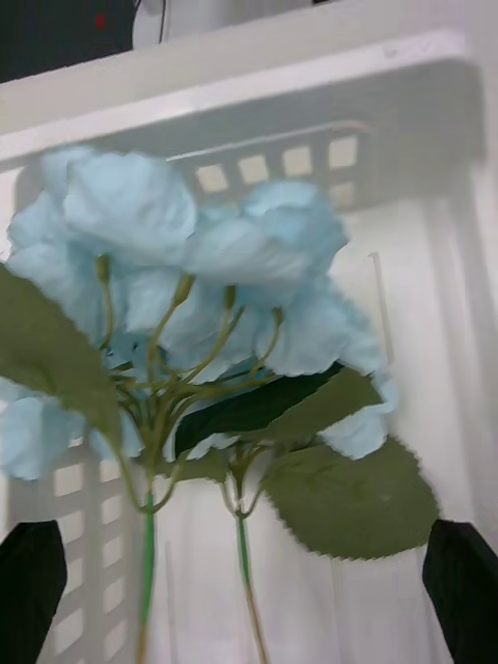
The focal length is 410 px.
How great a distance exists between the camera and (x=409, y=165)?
0.240m

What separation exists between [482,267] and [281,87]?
15.2 centimetres

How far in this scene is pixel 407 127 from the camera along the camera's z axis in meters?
0.211

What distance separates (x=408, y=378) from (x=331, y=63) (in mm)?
178

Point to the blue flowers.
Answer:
(197, 258)

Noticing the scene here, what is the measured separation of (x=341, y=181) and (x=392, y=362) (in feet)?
0.386

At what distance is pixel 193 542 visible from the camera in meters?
0.268

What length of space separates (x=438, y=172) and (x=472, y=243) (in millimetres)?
48

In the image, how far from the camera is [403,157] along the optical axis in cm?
23.3

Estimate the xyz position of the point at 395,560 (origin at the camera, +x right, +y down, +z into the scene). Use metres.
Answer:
(0.089, 0.137, 0.240)

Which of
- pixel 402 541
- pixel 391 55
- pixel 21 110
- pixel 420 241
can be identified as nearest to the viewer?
pixel 391 55

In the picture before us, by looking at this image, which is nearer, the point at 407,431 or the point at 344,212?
the point at 407,431

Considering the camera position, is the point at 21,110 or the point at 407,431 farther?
the point at 21,110

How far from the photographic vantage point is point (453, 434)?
0.245 meters

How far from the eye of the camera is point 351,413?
206 millimetres

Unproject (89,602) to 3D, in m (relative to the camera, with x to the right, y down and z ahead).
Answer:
(-0.089, 0.153, 0.228)

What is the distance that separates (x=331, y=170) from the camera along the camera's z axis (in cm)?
23.9

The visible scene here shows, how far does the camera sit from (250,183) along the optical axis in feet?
0.801
